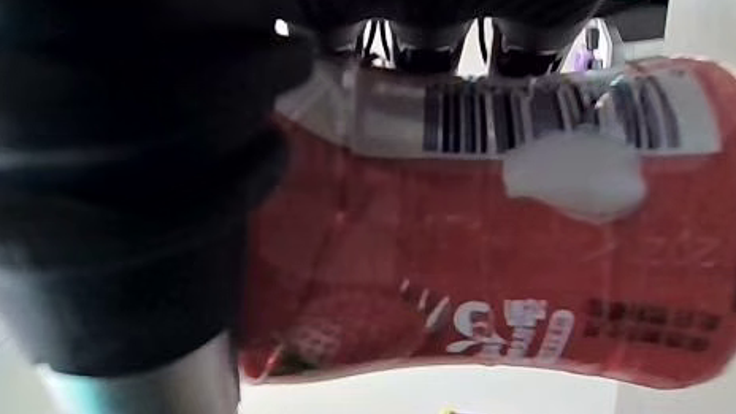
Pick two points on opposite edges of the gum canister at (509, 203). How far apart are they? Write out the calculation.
Actual span ≈ 5.5 cm
Edges: (507, 362), (512, 80)
Span in pixels = √((512 − 507)² + (362 − 80)²) = 282 px
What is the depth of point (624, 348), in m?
0.090
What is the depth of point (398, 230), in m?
0.086
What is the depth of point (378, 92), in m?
0.091
